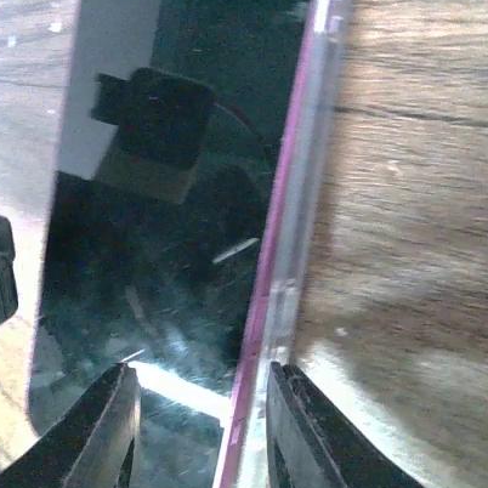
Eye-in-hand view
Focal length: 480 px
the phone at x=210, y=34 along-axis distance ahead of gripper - 1.7 in
